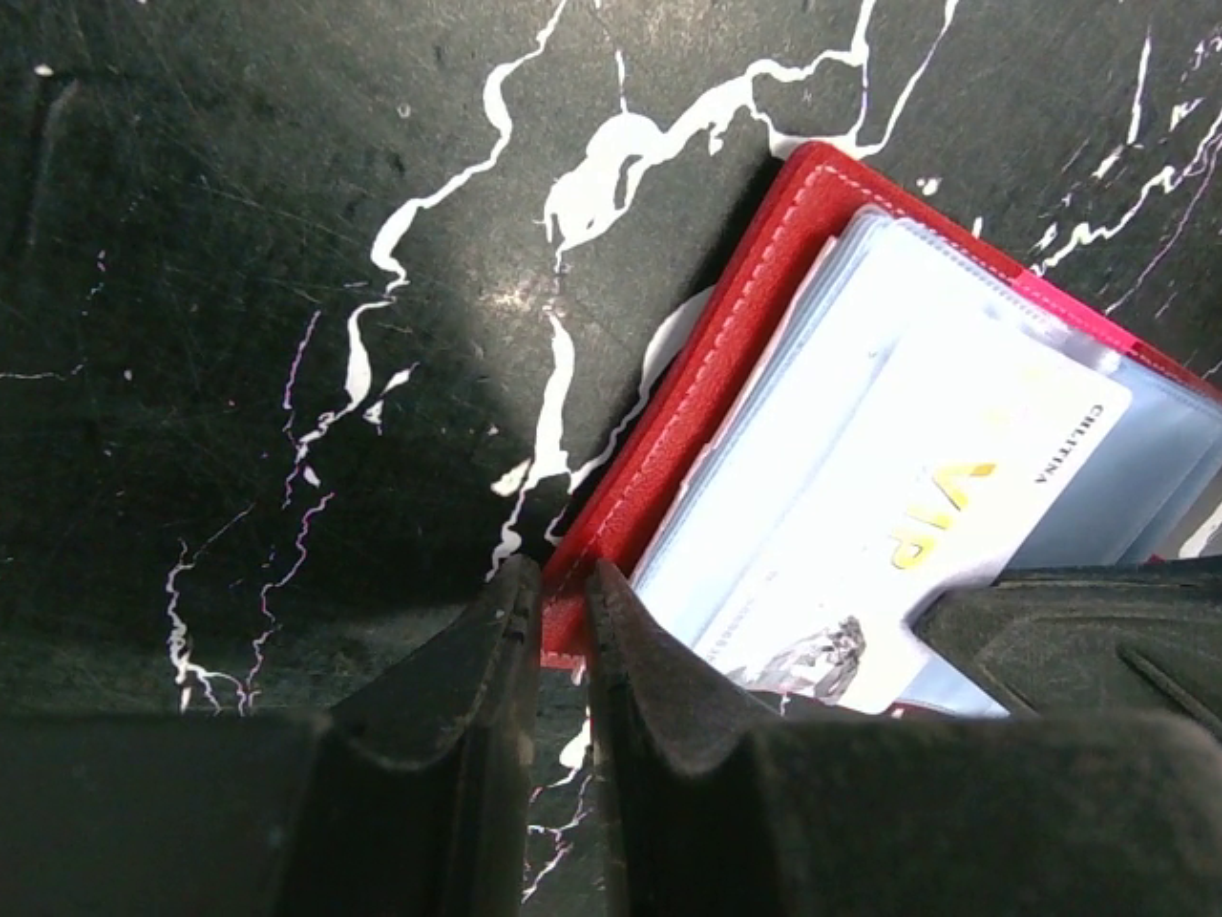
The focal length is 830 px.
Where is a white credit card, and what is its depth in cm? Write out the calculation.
Location: (982, 419)
Endpoints: (769, 689), (1037, 343)
Size in pixels = sqrt((1037 - 769)**2 + (689 - 343)**2) = 438 px
Actual size ~ 8.4 cm
Depth = focal length * actual size / size in pixels = 830 * 8.4 / 438 = 15.9 cm
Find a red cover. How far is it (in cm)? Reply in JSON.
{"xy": [825, 186], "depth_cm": 12.2}
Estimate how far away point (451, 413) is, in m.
0.126
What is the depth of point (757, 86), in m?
0.114
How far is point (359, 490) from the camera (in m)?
0.128
